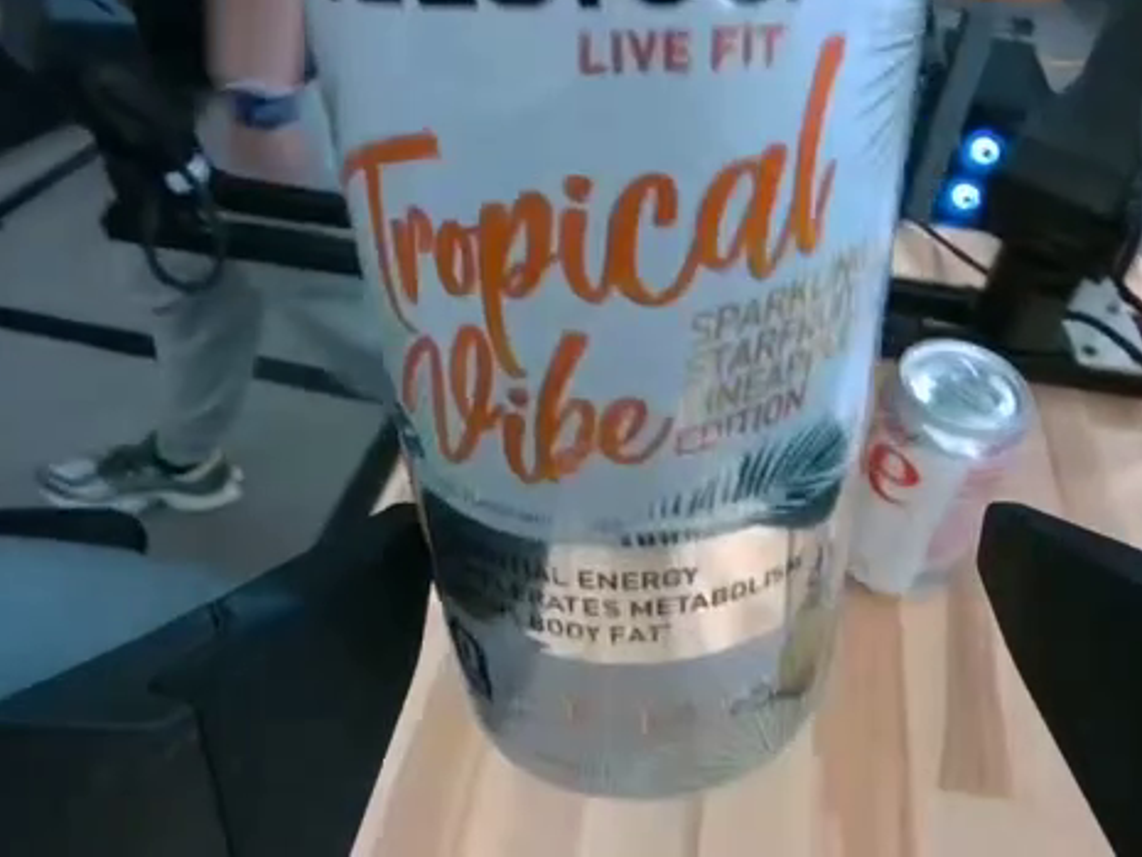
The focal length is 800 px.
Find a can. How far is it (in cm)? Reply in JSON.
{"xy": [956, 401], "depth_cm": 32.8}
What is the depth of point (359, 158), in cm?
7.0
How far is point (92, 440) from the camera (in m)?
1.498
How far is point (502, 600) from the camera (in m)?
0.088
